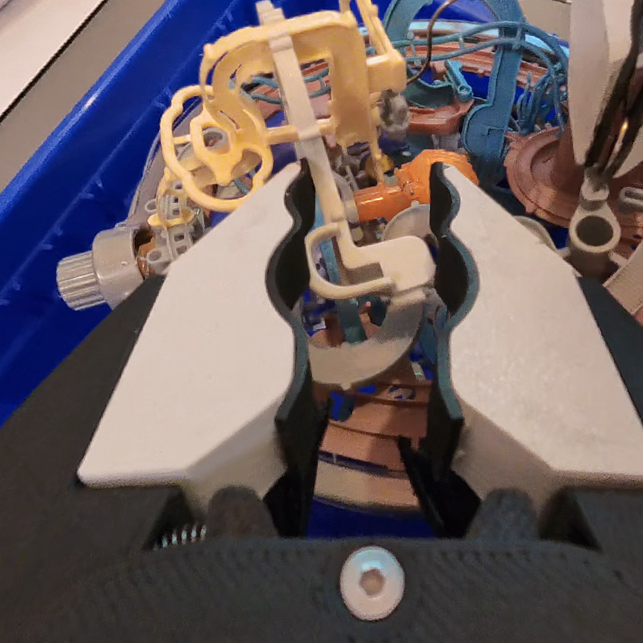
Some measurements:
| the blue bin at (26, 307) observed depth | 210 millimeters. |
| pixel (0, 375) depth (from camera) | 217 millimeters. |
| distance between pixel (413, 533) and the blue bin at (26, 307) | 172 millimeters. |
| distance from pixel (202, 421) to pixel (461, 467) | 36 millimeters. |
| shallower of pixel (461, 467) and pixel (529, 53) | Pixel (461, 467). |
